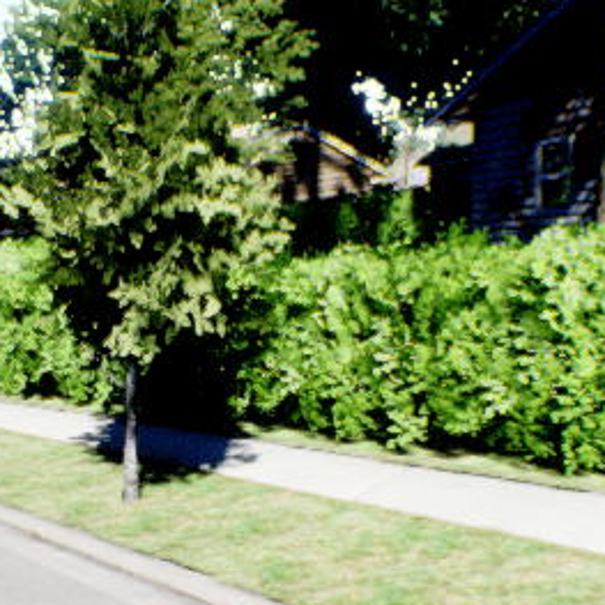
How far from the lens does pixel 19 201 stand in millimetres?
6500

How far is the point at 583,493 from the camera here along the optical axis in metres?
7.00

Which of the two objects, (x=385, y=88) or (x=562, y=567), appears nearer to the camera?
(x=562, y=567)

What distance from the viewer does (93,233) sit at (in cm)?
588

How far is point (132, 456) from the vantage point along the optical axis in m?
7.27

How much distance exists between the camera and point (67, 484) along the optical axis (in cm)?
809

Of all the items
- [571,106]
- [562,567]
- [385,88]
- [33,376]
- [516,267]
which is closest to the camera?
[562,567]

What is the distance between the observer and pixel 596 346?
24.2 ft

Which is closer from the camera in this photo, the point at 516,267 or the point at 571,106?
the point at 516,267

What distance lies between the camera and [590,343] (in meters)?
7.44

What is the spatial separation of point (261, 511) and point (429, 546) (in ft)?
5.49

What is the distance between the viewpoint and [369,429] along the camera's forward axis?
32.2 feet

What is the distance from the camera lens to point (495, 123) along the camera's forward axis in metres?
20.0

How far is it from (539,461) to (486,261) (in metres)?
2.13

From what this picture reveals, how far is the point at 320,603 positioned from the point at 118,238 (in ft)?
10.9

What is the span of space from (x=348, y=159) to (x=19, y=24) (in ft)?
90.5

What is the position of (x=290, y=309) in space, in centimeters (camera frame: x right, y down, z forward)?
(-19, 13, 943)

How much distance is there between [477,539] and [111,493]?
3828 millimetres

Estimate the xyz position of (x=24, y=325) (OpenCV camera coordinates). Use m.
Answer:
(-5.04, 0.38, 12.89)

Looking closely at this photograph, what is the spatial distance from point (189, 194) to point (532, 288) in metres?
3.51

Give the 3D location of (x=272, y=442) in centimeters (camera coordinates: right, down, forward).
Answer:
(-38, 177, 920)

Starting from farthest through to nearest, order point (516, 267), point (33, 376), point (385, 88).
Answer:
point (385, 88) > point (33, 376) > point (516, 267)
